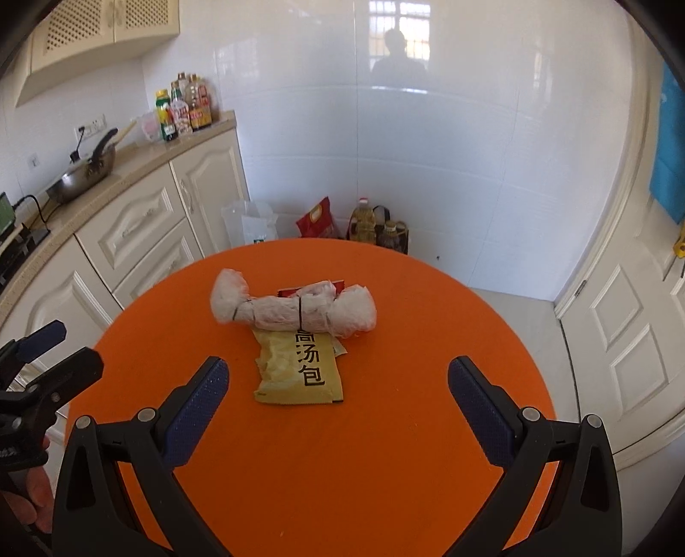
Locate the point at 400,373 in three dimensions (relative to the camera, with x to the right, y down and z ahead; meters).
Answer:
(0.059, 0.083, 0.227)

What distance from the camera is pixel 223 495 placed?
0.144 meters

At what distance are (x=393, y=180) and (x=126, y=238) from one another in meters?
0.959

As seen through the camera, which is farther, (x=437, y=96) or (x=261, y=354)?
(x=437, y=96)

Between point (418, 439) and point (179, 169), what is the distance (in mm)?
953

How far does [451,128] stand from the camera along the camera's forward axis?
0.758 meters

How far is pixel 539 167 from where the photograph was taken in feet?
2.366

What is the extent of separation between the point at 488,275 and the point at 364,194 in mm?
720

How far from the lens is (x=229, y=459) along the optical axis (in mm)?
168

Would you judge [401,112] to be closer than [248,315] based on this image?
No

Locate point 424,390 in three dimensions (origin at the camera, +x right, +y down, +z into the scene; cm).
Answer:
(7.9, 9.6, 21.3)

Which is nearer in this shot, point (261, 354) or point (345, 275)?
point (261, 354)

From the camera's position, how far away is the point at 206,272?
0.335 meters

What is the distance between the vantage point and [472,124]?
2.355ft

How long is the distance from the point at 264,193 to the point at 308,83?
0.550 meters

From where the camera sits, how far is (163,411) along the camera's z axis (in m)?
0.066

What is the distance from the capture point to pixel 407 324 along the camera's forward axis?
0.870ft

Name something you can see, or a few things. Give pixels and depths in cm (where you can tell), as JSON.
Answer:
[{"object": "oil bottle", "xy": [364, 223], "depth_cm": 102.8}, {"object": "round orange counter", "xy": [385, 449], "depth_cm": 17.7}, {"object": "red scrap", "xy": [339, 286]}, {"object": "flat yellow packet", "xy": [299, 372], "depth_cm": 21.6}, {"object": "white door", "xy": [633, 342]}]
